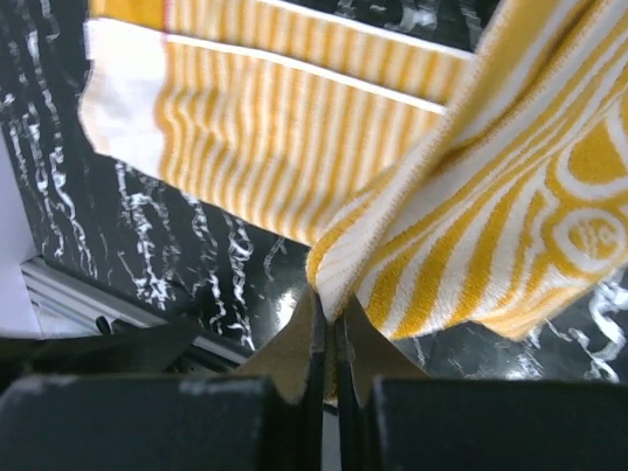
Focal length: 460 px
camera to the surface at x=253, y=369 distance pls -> about 8.4 cm
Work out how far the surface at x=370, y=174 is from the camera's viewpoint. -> about 35.7 cm
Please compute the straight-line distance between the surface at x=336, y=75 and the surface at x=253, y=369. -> about 29.3 cm
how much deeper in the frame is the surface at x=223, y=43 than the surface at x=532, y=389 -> about 34.2 cm
